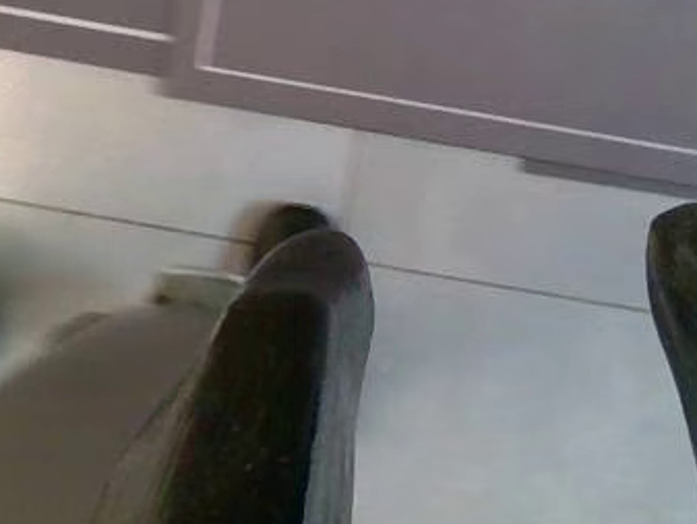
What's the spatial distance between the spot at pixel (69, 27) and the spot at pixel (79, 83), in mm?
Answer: 41 mm
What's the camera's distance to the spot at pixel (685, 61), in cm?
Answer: 60.4 cm
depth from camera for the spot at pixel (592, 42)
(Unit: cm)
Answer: 60.6 cm
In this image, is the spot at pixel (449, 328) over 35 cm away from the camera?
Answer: Yes
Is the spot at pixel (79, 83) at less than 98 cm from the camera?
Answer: Yes
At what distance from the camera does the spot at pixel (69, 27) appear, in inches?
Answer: 24.2 in
